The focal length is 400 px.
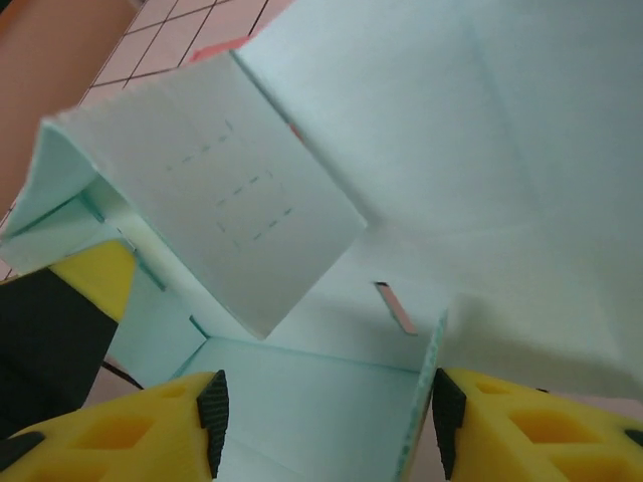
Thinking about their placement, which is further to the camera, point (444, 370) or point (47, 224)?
point (47, 224)

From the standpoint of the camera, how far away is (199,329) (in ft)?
0.725

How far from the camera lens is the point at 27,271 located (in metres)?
0.170

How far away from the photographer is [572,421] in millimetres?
66

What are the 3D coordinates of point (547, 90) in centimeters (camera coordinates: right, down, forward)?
(3.4, -2.3, 5.9)

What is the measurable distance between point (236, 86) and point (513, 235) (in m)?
0.061

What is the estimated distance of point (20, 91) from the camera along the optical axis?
0.551 meters

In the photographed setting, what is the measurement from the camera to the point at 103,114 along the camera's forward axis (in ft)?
0.197

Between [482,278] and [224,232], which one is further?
[482,278]

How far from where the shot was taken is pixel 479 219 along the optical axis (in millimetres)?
79

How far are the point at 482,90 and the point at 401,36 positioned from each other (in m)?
0.016

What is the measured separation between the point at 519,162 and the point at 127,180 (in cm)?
6.5

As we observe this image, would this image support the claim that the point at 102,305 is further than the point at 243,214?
Yes

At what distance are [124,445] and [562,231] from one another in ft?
0.295

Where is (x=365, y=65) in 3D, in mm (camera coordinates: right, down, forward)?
(7, -30, 66)

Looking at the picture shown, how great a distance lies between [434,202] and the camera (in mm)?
80

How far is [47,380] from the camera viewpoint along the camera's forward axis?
15.1cm

